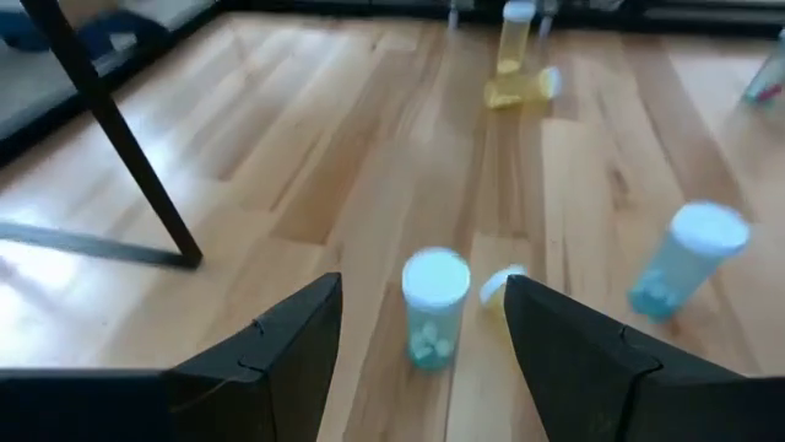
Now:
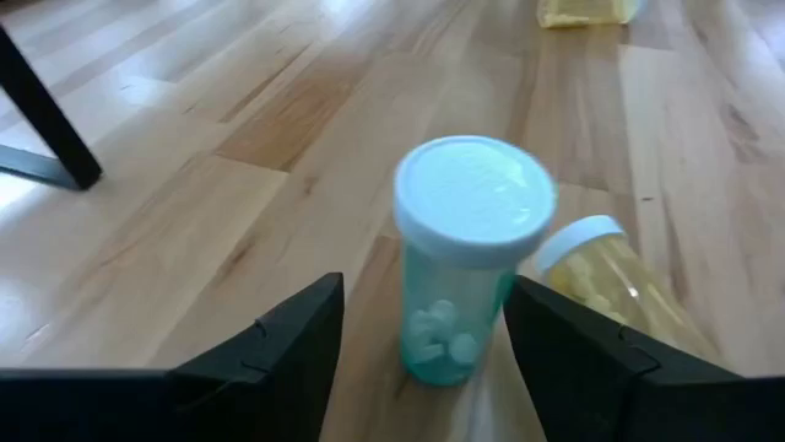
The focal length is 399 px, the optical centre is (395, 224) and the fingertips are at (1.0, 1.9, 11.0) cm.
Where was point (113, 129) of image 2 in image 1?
[198, 223]
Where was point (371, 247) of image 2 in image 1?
[384, 289]
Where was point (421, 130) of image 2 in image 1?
[407, 204]
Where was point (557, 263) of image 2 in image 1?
[490, 296]
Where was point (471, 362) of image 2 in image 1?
[448, 355]
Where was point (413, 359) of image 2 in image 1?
[416, 356]
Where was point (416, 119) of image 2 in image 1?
[402, 194]
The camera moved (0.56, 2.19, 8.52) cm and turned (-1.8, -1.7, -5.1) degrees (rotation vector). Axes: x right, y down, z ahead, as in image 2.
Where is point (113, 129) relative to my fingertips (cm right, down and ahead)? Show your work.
Match in image 1: (198, 223)
Lens distortion: small
Corrected for the turn = (198, 223) rotated by (1.8, 1.7, 5.1) degrees = (214, 194)
Disparity in x = 214 − 113 = 101 px
Pixels from centre = 214 − 395 = -181 px
Depth = (focal length × move right − pixels from centre × move ahead) / disparity = (399 × 0.56 − (-181) × 8.52) / 101 = (223.44 − (-1542.12)) / 101 = 1765.56 / 101 = 17.5 cm
Right of the camera ≈ -12.6 cm
Down from the camera ≈ -4.2 cm
From the fingertips = (right, down, depth) − fingertips = (-12.6, -4.2, 17.5) − (1.0, 1.9, 11.0) = (-13.6, -6.1, 6.5) cm
Between the fingers? no
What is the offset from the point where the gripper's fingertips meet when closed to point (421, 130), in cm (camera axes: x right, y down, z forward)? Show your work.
Match in image 1: (407, 204)
Lens distortion: small
Corrected for the turn = (407, 204) rotated by (1.8, 1.7, 5.1) degrees = (421, 193)
Disparity in y = 193 − 130 = 63 px
Pixels from centre = 193 − 224 = -31 px
Depth = (focal length × move down − pixels from centre × move ahead) / disparity = (399 × 2.19 − (-31) × 8.52) / 63 = (873.81 − (-264.12)) / 63 = 1137.93 / 63 = 18.1 cm
Right of the camera = (x − centre x) × depth / focal length = (421 − 395) × 18.1 / 399 = 1.2 cm
Down from the camera = (y − centre y) × depth / focal length = (130 − 224) × 18.1 / 399 = -4.3 cm
From the fingertips = (right, down, depth) − fingertips = (1.2, -4.3, 18.1) − (1.0, 1.9, 11.0) = (0.2, -6.2, 7.1) cm
Between the fingers? no
